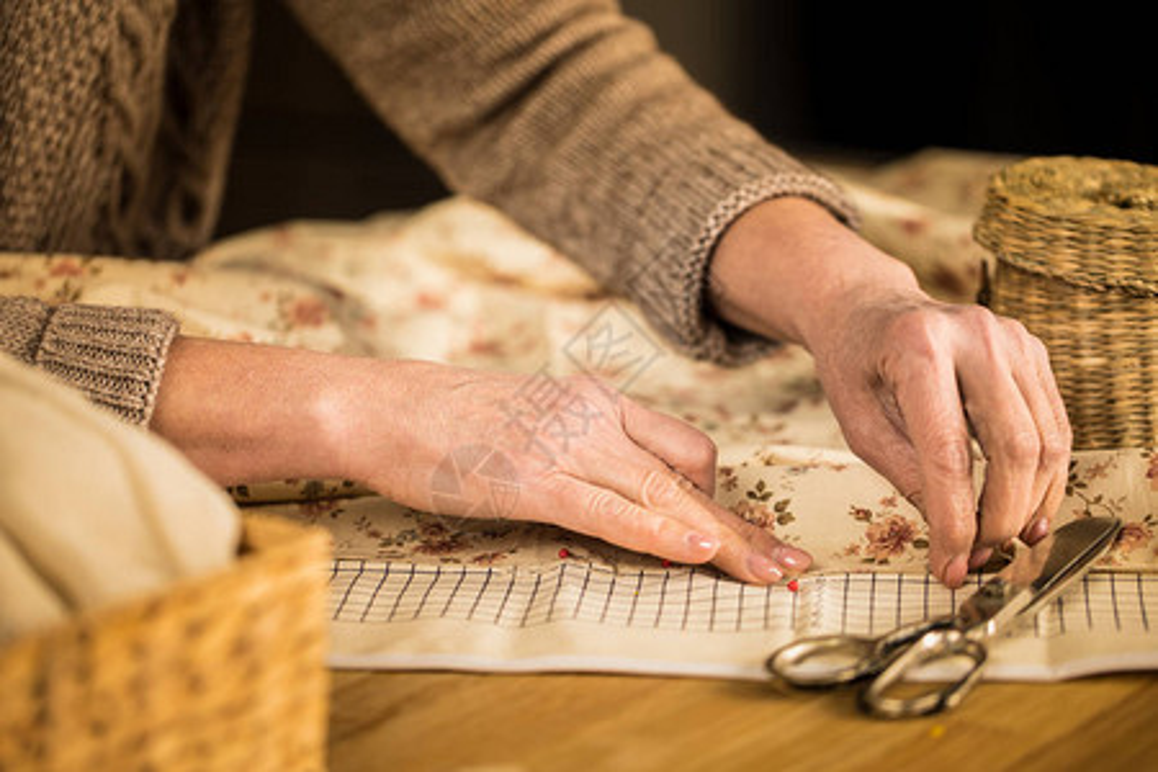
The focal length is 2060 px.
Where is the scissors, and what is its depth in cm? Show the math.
Pixel: (948, 629)
Edge pixels: (793, 685), (1120, 528)
Apparent size = √((1120 − 793)² + (685 − 528)²) = 363 px
Real size ≈ 17.0 cm
Depth = focal length × real size ÷ apparent size = 2060 × 17.0 ÷ 363 = 96.5 cm
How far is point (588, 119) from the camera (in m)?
1.397
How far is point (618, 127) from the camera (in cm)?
137.8
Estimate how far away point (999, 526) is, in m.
1.041
